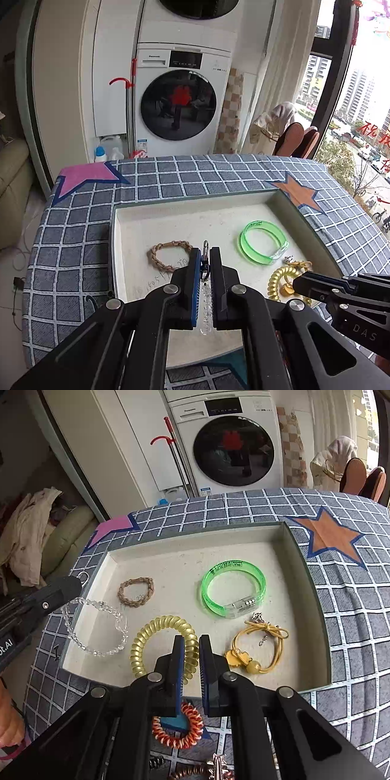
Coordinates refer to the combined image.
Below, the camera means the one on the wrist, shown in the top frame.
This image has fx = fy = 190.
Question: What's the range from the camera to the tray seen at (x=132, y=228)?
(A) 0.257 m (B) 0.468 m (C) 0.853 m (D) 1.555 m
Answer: (A)

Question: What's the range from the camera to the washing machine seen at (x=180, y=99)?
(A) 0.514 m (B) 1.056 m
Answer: (B)

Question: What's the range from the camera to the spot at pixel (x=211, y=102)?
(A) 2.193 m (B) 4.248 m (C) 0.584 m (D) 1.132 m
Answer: (D)

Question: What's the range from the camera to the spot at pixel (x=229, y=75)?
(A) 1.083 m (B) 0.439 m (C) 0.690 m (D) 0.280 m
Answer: (A)

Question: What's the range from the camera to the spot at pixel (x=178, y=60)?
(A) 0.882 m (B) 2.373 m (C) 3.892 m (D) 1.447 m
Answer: (A)

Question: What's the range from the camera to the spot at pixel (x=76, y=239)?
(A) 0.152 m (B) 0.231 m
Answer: (B)

